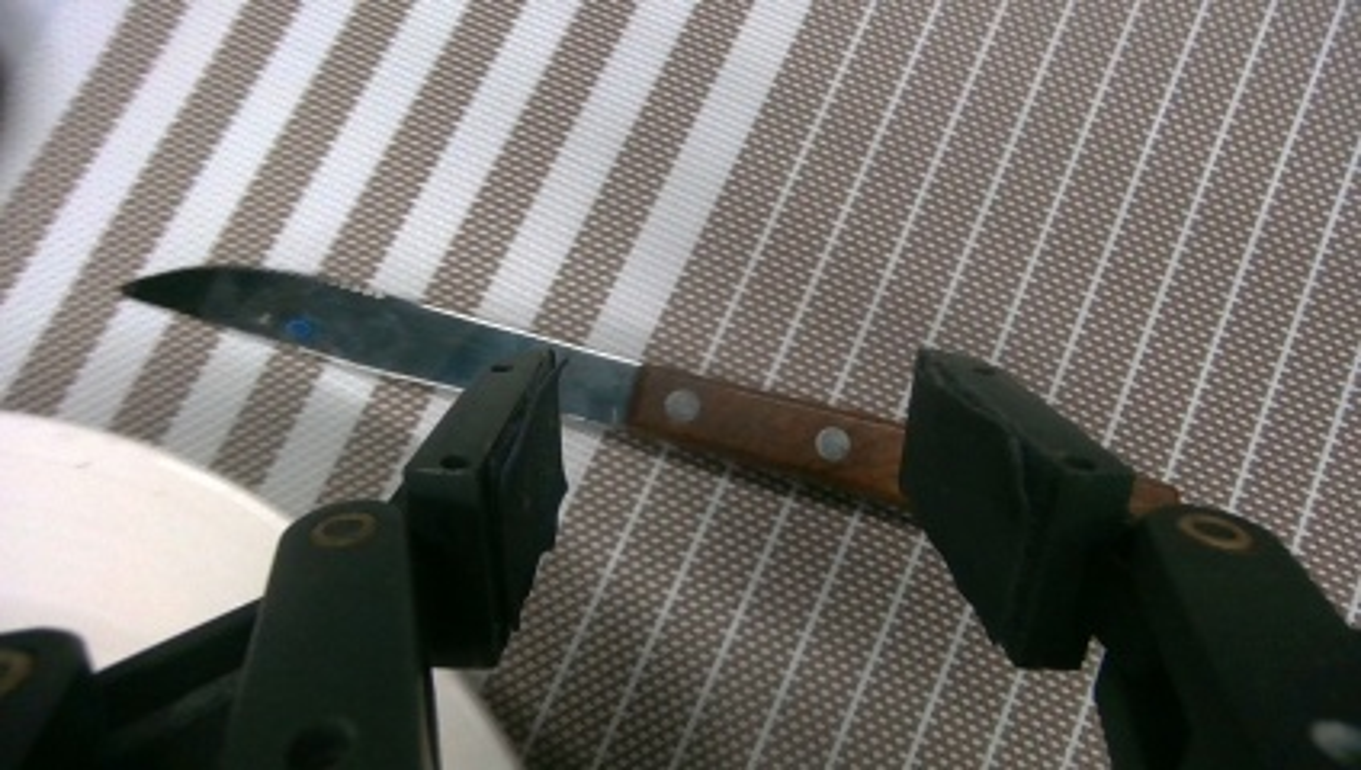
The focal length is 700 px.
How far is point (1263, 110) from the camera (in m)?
0.143
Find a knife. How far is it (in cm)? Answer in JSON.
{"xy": [832, 447], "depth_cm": 12.4}
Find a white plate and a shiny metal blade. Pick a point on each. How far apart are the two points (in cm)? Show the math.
White plate: at (139, 540), depth ≈ 10.1 cm
Shiny metal blade: at (422, 344), depth ≈ 13.6 cm
Difference in the image plane ≈ 4.2 cm
Depth difference = 13.6 - 10.1 = 3.5 cm
Distance = √(difference in the image plane² + depth difference²) = √(4.2² + 3.5²) = 5.5 cm
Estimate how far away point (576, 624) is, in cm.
13.0
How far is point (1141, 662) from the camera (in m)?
0.064
